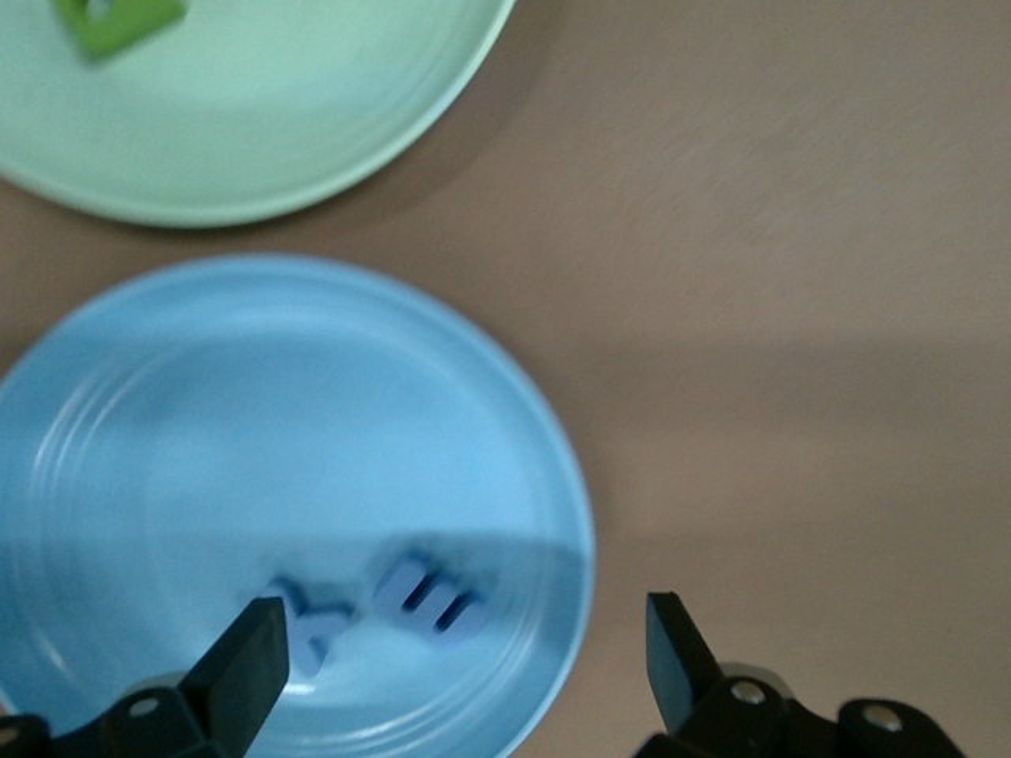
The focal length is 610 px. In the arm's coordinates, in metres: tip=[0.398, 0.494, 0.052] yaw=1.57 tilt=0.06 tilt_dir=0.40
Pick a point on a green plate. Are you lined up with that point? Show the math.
Green plate: pixel (255, 109)
Going straight down, the gripper lands at: (472, 530)
Offset right in the image ≈ -0.066 m
Offset up in the image ≈ 0.138 m
Image right, in the arm's axes = (cos(yaw), sin(yaw)) = (cos(1.57), sin(1.57)) = (0.001, 1.000)
Image up, in the arm's axes = (-sin(yaw), cos(yaw)) = (-1.000, 0.001)
Move = offset right * image right + offset up * image up = -0.066 * (0.001, 1.000) + 0.138 * (-1.000, 0.001) = (-0.138, -0.066) m
New position = tip + move = (0.398, 0.494) + (-0.138, -0.066) = (0.260, 0.428) m
Distance to move = sqrt((-0.138)^2 + (-0.066)^2) = 0.153 m
Lined up (within 0.02 m)? 0.153 >= 0.02, so no
